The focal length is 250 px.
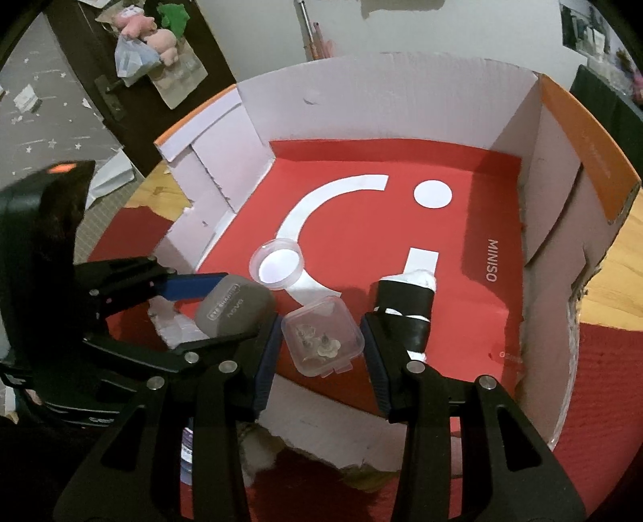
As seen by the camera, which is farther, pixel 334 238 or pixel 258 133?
pixel 258 133

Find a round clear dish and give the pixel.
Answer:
[277,266]

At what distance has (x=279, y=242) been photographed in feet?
0.640

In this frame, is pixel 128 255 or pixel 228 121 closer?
pixel 228 121

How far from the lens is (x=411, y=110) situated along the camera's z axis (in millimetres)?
167

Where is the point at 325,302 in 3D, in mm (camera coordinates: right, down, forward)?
(3, 22, 119)

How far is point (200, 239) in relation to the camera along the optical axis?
0.218 m

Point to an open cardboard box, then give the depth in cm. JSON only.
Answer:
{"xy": [402, 92], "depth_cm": 15.8}

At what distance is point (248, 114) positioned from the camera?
230 mm

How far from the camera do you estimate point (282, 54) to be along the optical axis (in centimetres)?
97.3

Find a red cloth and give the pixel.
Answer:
(594, 381)

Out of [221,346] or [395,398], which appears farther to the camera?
[221,346]

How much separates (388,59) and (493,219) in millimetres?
147

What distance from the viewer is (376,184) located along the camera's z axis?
0.690ft

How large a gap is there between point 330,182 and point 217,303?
15.0 cm

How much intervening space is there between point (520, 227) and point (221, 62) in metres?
1.639

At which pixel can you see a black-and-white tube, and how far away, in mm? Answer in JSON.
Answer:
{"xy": [406, 304], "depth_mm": 121}

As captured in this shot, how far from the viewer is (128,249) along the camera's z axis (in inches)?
11.94

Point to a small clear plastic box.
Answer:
[321,335]

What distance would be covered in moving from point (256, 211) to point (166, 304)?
123 mm

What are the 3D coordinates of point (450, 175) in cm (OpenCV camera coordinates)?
(11.3, -7.0, 18.6)

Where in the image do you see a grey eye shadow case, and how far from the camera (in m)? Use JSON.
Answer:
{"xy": [237, 309], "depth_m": 0.142}

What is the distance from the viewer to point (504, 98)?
11.3 cm
